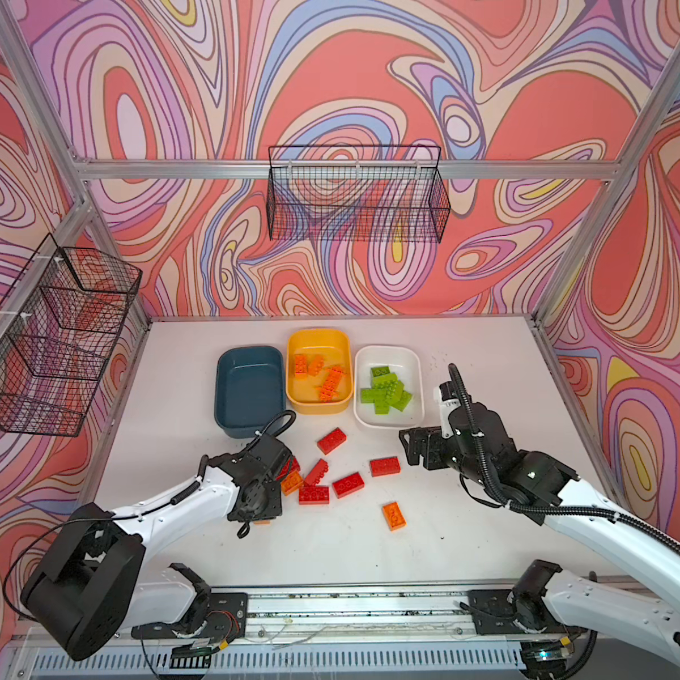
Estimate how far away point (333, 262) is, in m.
1.158
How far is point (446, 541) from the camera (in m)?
0.838
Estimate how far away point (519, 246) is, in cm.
112.0
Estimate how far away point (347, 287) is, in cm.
121.7
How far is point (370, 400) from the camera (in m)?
1.043
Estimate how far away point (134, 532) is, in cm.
45.1
